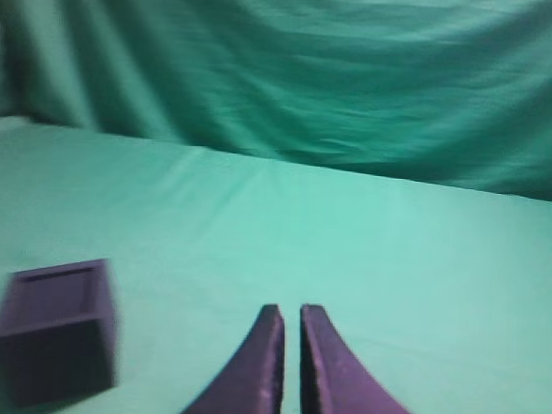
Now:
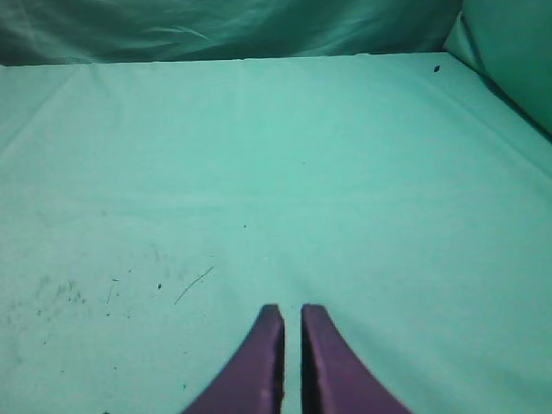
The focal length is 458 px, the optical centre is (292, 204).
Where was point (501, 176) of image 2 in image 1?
out of view
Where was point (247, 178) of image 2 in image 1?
[390, 315]
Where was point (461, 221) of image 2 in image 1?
out of view
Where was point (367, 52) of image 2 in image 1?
[519, 194]
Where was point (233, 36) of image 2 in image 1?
[395, 156]
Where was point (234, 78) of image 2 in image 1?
[390, 199]
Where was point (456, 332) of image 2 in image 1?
out of view
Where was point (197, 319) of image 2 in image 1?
out of view
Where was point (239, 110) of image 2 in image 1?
[391, 237]
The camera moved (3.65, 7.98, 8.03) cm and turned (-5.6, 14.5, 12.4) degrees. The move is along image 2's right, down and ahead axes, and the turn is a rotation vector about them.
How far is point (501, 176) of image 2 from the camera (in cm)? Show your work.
Same point in image 1: out of view, so can't triangulate
Depth ≈ 40.2 cm
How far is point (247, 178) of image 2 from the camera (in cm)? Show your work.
Same point in image 1: (390, 315)
Lens distortion: small
With the camera's turn undone = (390, 315) rotated by (5.6, -14.5, -12.4) degrees = (289, 256)
Disparity in y = 256 - 178 = 78 px
Pixels from centre = 256 - 204 = 52 px
Depth = (focal length · move down - pixels from centre · move ahead) / disparity = (458 · 7.98 - 52 · 8.03) / 78 = (3654.84 - 417.56) / 78 = 3237.28 / 78 = 41.5 cm
